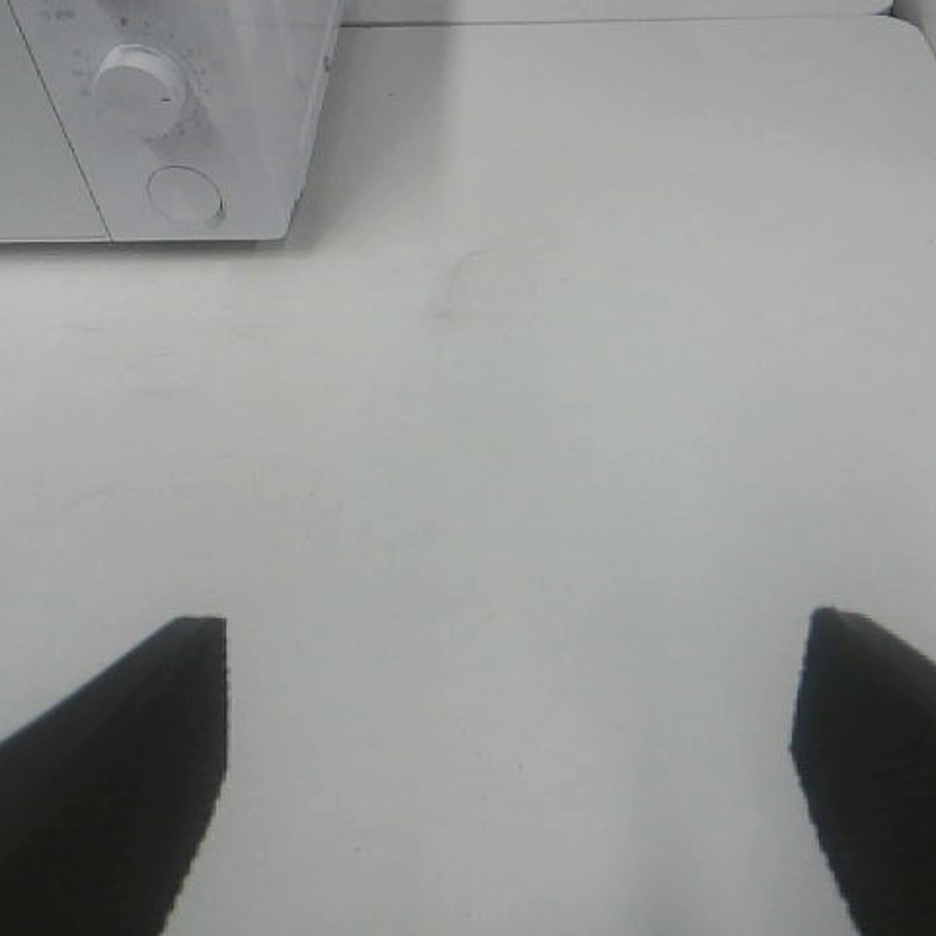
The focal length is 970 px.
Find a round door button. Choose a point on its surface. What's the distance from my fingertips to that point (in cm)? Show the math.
Where the fingertips would meet: at (514, 683), depth ≈ 12.0 cm
Round door button: at (186, 195), depth ≈ 49.4 cm
Ahead = object depth − fingertip depth = 49.4 − 12.0 = 37.4 cm
Right of the fingertips ≈ -16.5 cm
Down from the fingertips ≈ -15.0 cm
Distance = √(ahead² + right² + down²) = √(37.4² + (-16.5)² + (-15.0)²) = 43.5 cm
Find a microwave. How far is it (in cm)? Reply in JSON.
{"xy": [51, 117], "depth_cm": 45.9}
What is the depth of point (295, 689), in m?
0.37
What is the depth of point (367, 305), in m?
0.51
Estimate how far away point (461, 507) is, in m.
0.42
